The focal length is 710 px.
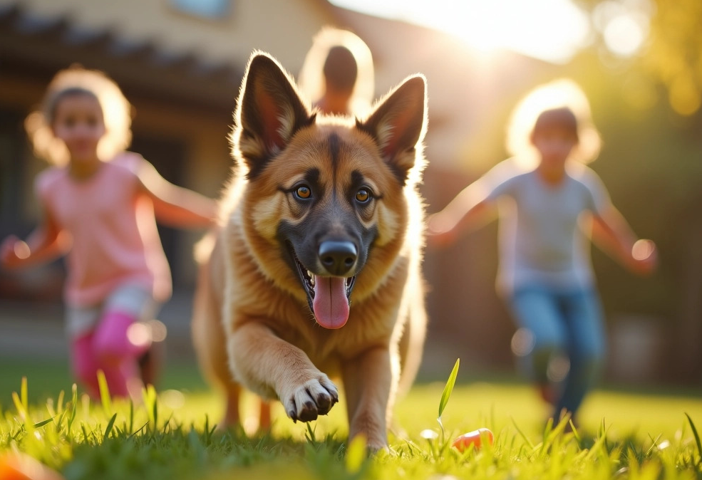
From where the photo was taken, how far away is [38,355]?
34.5ft

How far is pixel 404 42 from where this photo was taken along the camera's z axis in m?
23.9

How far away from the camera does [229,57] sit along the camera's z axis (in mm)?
15498

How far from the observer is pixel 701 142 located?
1566 cm

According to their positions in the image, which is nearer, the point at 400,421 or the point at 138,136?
the point at 400,421

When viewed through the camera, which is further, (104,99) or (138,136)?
(138,136)

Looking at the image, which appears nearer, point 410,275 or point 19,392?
point 410,275

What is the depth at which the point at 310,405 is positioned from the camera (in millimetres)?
2389

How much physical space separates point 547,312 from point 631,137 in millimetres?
10806

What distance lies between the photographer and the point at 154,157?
49.3 ft

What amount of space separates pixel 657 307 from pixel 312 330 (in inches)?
558

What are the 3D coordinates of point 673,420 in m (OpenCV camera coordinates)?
(2.87, 1.62, 6.43)

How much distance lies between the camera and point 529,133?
5629 millimetres

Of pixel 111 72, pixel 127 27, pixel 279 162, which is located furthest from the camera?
pixel 127 27

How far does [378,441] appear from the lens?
9.00ft

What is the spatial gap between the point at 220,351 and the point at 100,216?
5.49 ft

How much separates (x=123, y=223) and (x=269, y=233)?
2383 millimetres

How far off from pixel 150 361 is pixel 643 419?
14.0ft

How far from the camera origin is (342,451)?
101 inches

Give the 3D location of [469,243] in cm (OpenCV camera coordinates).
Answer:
(282, 8, 1705)

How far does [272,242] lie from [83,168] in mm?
2616

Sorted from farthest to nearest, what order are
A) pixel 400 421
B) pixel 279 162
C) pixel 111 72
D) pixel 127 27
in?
pixel 127 27, pixel 111 72, pixel 400 421, pixel 279 162

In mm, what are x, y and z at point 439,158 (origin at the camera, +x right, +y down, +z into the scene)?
(2388, -2210, 19324)
